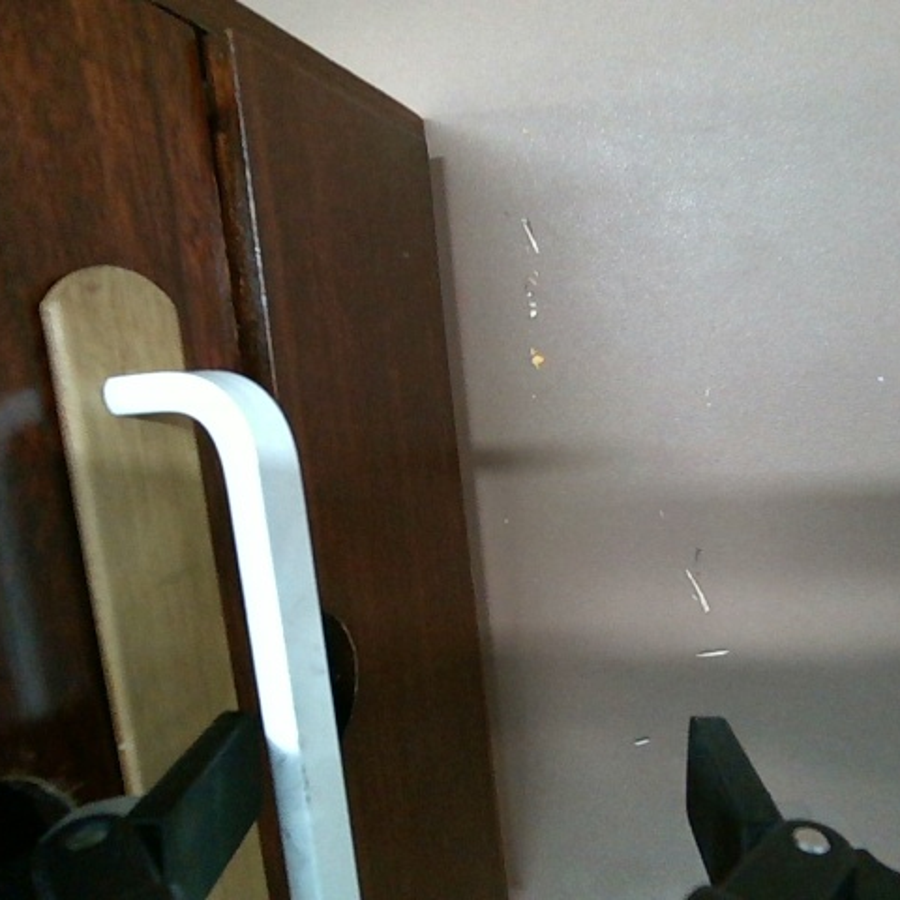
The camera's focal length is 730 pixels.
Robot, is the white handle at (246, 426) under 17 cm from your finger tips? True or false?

true

